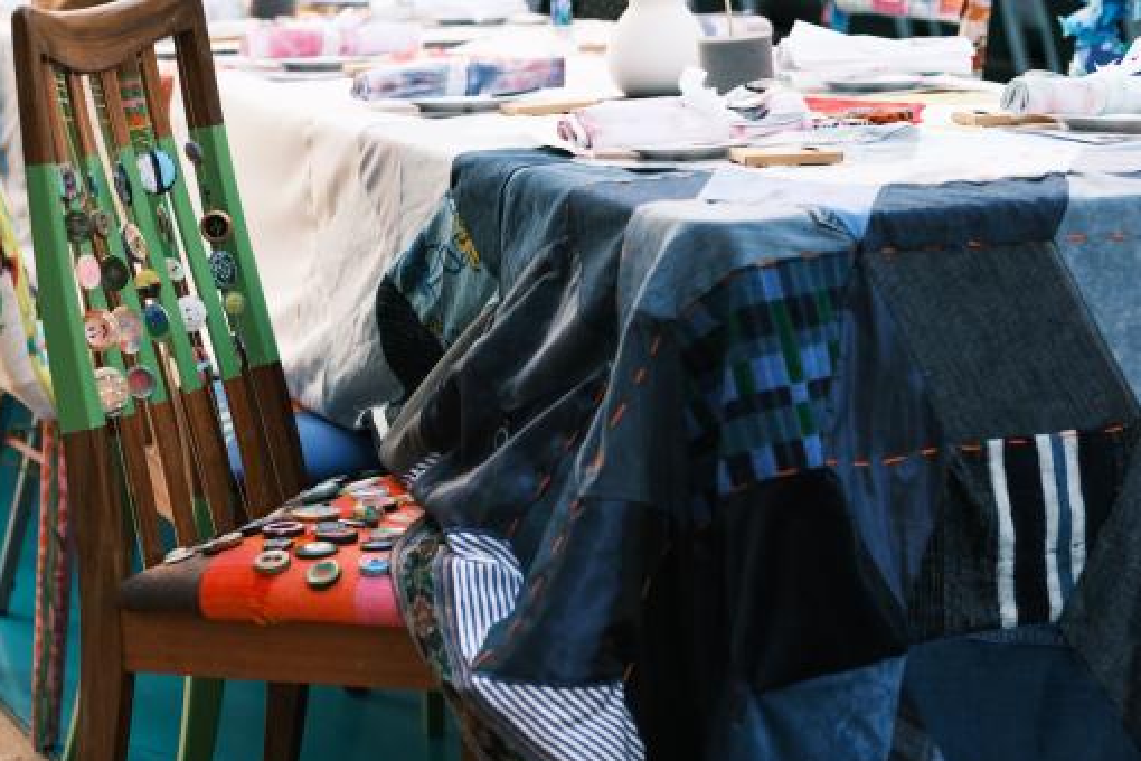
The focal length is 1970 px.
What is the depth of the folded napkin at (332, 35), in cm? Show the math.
Opposite edges: (243, 39), (421, 35)
Real size ≈ 25.7 cm
Size in pixels = sqrt((421 - 243)^2 + (39 - 35)^2) = 178 px
Distance = focal length * real size / size in pixels = 1970 * 25.7 / 178 = 284.4 cm
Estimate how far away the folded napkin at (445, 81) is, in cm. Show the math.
Opposite edges: (353, 80), (565, 74)
Real size ≈ 25.0 cm
Size in pixels = sqrt((565 - 353)^2 + (80 - 74)^2) = 212 px
Distance = focal length * real size / size in pixels = 1970 * 25.0 / 212 = 232.3 cm
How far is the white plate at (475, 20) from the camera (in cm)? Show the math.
Opposite edges: (435, 20), (507, 19)
Real size ≈ 12.4 cm
Size in pixels = sqrt((507 - 435)^2 + (20 - 19)^2) = 72 px
Distance = focal length * real size / size in pixels = 1970 * 12.4 / 72 = 339.3 cm
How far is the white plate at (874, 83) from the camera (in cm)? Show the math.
Opposite edges: (825, 86), (924, 81)
Real size ≈ 11.8 cm
Size in pixels = sqrt((924 - 825)^2 + (86 - 81)^2) = 99 px
Distance = focal length * real size / size in pixels = 1970 * 11.8 / 99 = 234.8 cm
